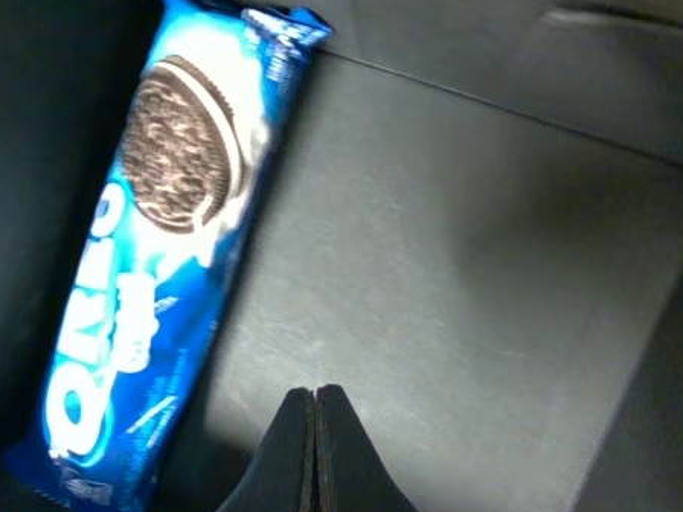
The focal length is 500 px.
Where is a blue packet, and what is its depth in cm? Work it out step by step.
Pixel: (232, 49)
Edges: (88, 231), (231, 275)
Size in pixels = √((231 - 88)² + (275 - 231)²) = 150 px
Real size ≈ 4.5 cm
Distance from the camera = focal length · real size / size in pixels = 500 · 4.5 / 150 = 15.0 cm
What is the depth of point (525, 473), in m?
0.169
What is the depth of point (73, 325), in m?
0.150
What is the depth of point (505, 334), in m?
0.167
